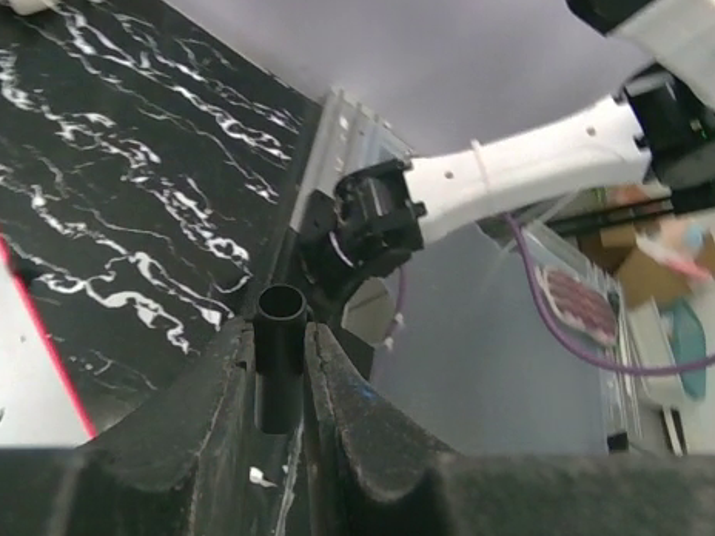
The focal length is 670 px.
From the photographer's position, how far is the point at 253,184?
2.268 feet

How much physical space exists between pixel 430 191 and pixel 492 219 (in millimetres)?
380

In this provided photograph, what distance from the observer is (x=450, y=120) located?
885 millimetres

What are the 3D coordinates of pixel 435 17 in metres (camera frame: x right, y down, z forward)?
(0.088, -0.289, 0.775)

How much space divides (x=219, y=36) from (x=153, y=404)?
0.782m

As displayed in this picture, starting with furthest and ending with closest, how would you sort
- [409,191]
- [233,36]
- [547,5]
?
[233,36], [547,5], [409,191]

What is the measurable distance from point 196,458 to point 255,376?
0.062 m

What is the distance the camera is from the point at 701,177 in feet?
1.880

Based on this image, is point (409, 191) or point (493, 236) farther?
point (493, 236)

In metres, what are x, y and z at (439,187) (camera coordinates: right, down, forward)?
(0.069, -0.070, 0.582)

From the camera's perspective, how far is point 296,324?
0.432 feet

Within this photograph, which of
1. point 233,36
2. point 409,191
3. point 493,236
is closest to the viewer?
point 409,191

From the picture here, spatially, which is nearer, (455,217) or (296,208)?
(455,217)

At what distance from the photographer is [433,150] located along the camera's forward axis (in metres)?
0.925

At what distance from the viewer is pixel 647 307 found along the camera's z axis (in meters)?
2.598

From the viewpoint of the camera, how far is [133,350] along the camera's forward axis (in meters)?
0.516

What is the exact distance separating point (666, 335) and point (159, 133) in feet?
7.404

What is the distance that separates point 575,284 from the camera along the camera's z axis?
38.94 inches

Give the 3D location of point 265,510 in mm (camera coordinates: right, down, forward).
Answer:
(-74, 193, 530)

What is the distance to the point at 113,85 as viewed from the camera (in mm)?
627

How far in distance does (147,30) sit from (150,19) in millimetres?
22

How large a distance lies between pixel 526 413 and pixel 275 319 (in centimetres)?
72.7

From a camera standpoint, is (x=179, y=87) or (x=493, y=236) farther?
(x=493, y=236)
